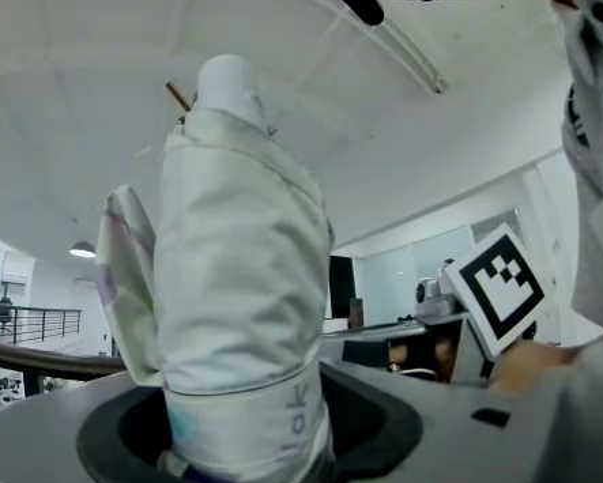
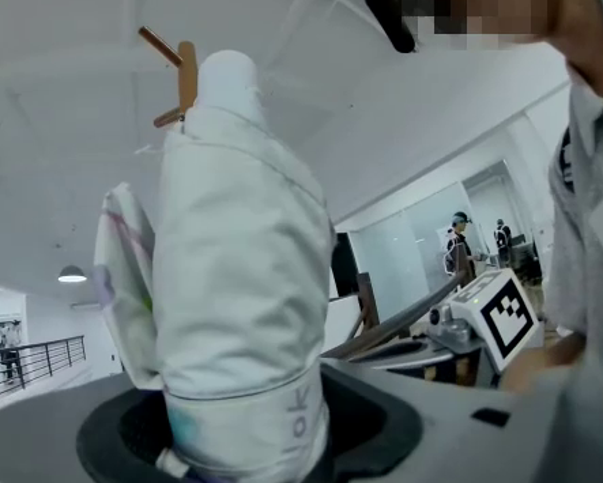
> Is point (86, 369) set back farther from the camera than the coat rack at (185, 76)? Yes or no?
Yes.
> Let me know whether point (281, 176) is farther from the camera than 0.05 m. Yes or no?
Yes.
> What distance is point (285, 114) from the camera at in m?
2.91
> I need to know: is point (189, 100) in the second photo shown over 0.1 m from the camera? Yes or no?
Yes.
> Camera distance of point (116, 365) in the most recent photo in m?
4.28
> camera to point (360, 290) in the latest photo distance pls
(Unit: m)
3.35
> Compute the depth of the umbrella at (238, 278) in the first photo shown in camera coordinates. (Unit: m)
0.06
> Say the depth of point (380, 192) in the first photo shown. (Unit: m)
3.13
